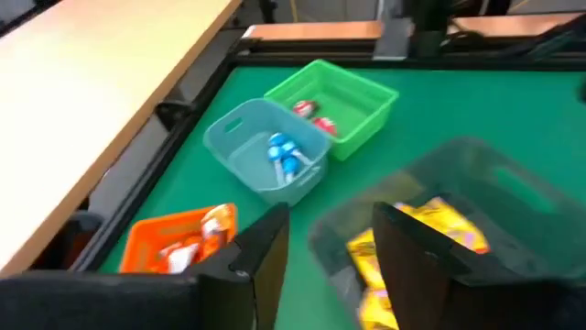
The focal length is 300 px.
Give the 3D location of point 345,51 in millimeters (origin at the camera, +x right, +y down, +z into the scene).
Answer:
(93, -216, 551)

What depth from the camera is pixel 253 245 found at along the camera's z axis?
0.073 meters

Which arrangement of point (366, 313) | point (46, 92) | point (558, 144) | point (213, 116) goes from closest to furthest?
point (366, 313) → point (558, 144) → point (213, 116) → point (46, 92)

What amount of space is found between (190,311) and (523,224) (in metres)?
0.358

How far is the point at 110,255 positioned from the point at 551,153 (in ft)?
1.803

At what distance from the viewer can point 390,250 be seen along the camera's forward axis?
0.088 meters

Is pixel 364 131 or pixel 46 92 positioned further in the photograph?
pixel 46 92

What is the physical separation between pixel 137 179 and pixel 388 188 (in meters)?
0.345

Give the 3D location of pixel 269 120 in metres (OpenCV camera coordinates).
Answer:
(-0.038, -0.069, 0.433)

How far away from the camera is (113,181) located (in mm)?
468

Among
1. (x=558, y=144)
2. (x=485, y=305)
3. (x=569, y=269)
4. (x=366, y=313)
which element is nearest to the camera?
(x=485, y=305)

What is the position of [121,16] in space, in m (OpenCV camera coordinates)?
(-0.505, -0.440, 0.850)

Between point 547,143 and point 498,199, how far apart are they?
0.128 m

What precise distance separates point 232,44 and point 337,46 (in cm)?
22.9

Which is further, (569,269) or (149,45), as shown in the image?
(149,45)

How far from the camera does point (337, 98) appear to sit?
18.26 inches

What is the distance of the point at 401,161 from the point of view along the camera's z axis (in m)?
0.378

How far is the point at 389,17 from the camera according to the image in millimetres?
571

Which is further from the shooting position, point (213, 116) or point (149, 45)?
point (149, 45)

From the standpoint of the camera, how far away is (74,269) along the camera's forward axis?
34.4 cm

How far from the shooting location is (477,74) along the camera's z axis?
1.499ft

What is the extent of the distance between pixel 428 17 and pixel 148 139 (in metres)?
0.493

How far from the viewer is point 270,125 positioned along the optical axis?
43.7 cm
